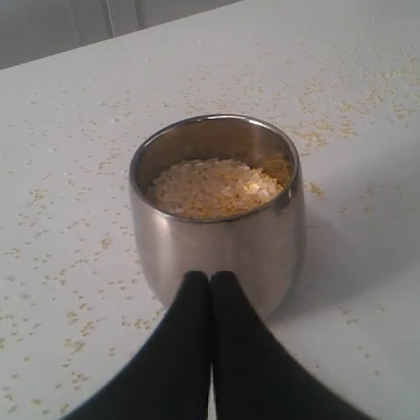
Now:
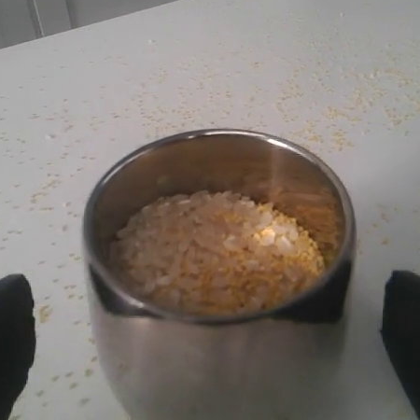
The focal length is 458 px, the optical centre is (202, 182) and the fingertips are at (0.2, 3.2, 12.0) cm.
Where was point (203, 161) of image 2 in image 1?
[214, 136]
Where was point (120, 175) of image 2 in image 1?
[156, 142]
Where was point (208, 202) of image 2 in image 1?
[216, 165]
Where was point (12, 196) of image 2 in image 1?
[85, 163]
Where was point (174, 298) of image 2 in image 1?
[184, 216]
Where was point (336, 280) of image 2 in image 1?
[282, 197]
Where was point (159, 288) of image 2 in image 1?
[175, 213]
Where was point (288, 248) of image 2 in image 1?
[266, 197]
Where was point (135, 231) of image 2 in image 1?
[165, 181]
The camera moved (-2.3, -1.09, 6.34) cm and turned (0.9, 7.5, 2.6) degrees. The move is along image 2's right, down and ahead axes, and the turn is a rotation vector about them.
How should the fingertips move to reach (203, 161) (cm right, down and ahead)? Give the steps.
Match in image 1: (214, 136)
Lens distortion: small
With the camera's turn undone = (214, 136) rotated by (-0.9, -7.5, -2.6) degrees = (152, 144)
Parallax in x = 152 - 203 = -51 px
Pixels from centre = 152 - 202 = -50 px
Depth = (focal length × move right - pixels from centre × move ahead) / parallax = (458 × (-2.3) - (-50) × 6.34) / (-51) = (-1053.4 - (-317)) / (-51) = -736.4 / (-51) = 14.4 cm
Right of the camera = (x - centre x) × depth / focal length = (203 - 202) × 14.4 / 458 = 0.0 cm
Down from the camera = (y - centre y) × depth / focal length = (161 - 182) × 14.4 / 458 = -0.7 cm
From the fingertips = (right, down, depth) - fingertips = (0.0, -0.7, 14.4) - (0.2, 3.2, 12.0) = (-0.2, -3.9, 2.4) cm
Would closing now pinch that exact spot? no
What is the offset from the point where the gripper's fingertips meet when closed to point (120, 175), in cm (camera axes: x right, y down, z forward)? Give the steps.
Match in image 1: (156, 142)
Lens distortion: small
With the camera's turn undone = (156, 142) rotated by (-0.9, -7.5, -2.6) degrees = (93, 152)
Parallax in x = 93 - 120 = -27 px
Pixels from centre = 93 - 202 = -109 px
Depth = (focal length × move right - pixels from centre × move ahead) / parallax = (458 × (-2.3) - (-109) × 6.34) / (-27) = (-1053.4 - (-691.06)) / (-27) = -362.34 / (-27) = 13.4 cm
Right of the camera = (x - centre x) × depth / focal length = (120 - 202) × 13.4 / 458 = -2.4 cm
Down from the camera = (y - centre y) × depth / focal length = (175 - 182) × 13.4 / 458 = -0.2 cm
From the fingertips = (right, down, depth) - fingertips = (-2.4, -0.2, 13.4) - (0.2, 3.2, 12.0) = (-2.6, -3.4, 1.4) cm
Would closing now pinch that exact spot? no
